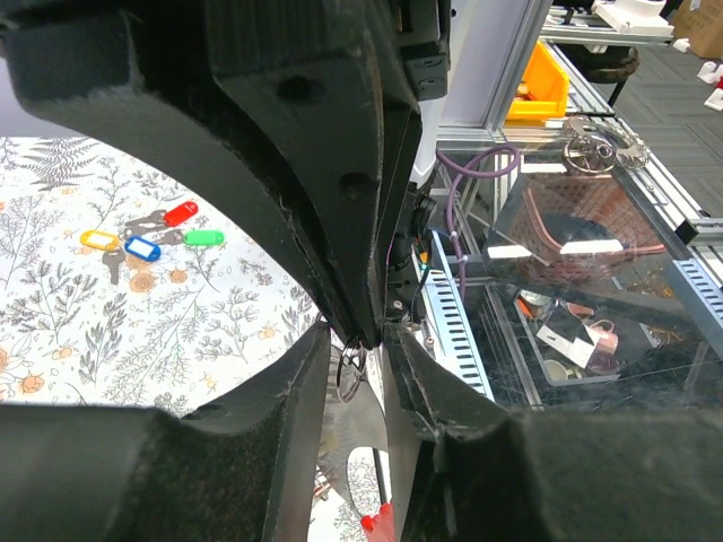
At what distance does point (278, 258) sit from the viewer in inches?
4.42

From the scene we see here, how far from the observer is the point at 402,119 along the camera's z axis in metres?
0.121

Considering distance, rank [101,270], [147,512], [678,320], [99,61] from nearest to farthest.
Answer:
1. [147,512]
2. [99,61]
3. [101,270]
4. [678,320]

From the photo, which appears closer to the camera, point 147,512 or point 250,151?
point 147,512

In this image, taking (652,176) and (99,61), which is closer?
(99,61)

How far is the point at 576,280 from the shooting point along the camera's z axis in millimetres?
583

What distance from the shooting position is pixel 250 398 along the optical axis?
0.082 meters

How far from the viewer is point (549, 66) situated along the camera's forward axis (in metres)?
0.820

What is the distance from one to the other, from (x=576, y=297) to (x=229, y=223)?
46.0 cm

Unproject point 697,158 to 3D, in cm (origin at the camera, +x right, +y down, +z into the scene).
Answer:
(187.8, -66.7, 244.5)

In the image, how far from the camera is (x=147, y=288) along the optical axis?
498 mm

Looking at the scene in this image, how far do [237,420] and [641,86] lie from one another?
3733 mm

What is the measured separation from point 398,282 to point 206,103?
46.3cm

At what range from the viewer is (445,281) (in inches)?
21.73

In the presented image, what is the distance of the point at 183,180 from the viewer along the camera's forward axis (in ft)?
0.278

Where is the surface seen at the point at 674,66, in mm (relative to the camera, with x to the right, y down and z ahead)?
(2332, -1583, 3257)

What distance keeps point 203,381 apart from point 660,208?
28.59 inches

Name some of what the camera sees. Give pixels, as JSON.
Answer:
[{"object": "grey strip", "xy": [360, 435]}]
